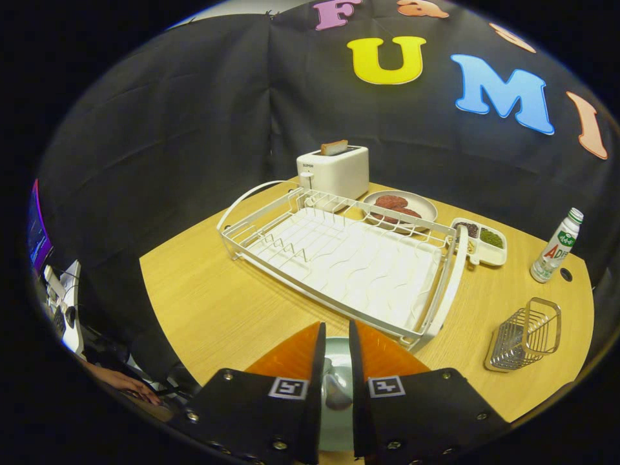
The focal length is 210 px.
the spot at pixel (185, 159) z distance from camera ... 68.4cm
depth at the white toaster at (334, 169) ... 46.8cm
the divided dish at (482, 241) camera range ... 36.1cm
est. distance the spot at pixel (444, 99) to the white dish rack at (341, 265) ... 66.8cm
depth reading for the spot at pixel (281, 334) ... 26.4cm
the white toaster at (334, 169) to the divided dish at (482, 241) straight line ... 39.3cm
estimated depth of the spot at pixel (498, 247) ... 33.7cm
